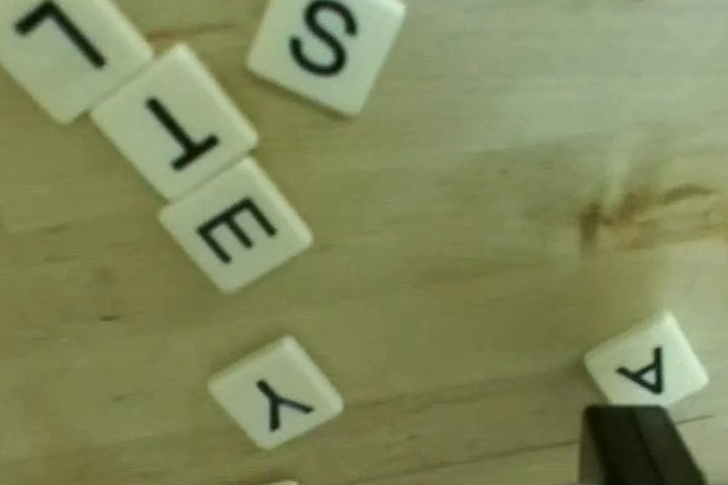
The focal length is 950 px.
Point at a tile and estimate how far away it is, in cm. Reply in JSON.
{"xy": [648, 363], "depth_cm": 18.5}
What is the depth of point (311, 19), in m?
0.140
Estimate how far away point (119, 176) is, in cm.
15.5
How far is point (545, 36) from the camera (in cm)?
14.9
